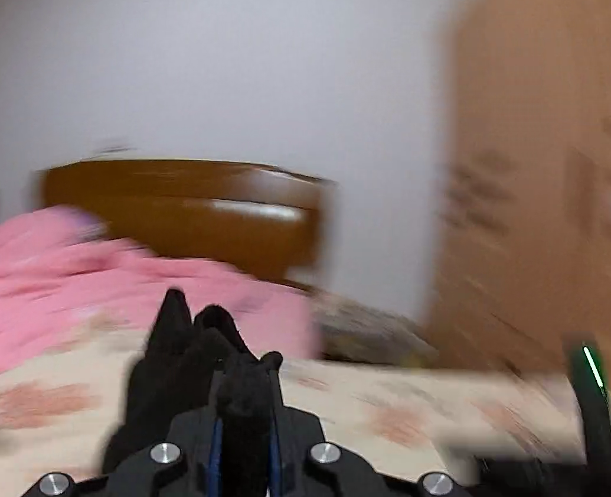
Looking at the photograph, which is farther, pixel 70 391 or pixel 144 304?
pixel 144 304

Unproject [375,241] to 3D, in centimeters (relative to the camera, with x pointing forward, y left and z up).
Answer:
(192.5, -37.5, 4.2)

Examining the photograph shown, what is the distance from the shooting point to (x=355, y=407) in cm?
47.0

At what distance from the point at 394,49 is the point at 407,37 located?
13.1cm

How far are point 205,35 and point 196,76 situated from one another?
0.946ft

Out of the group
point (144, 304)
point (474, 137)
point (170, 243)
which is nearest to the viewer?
point (144, 304)

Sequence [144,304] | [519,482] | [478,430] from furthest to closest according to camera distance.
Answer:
[144,304], [478,430], [519,482]

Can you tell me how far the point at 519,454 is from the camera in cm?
36.9

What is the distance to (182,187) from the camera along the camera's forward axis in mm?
1814

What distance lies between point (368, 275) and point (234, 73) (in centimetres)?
134.2

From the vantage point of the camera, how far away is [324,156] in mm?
1899

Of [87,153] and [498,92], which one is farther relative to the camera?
[87,153]

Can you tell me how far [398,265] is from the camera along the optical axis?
193.4 centimetres

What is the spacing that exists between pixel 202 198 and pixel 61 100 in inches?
51.40

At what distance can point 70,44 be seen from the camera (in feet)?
6.113

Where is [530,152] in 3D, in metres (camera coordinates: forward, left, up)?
(1.041, -0.771, 0.343)

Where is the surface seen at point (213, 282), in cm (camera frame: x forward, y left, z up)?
(136.4, 35.2, -12.9)

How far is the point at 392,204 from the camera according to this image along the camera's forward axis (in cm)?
190.7

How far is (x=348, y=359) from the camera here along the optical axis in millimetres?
1555

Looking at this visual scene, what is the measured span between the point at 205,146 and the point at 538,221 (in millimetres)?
1637

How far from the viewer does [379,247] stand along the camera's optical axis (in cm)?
192.5

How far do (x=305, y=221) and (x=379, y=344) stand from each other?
687mm

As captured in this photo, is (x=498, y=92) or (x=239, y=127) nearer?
(x=498, y=92)
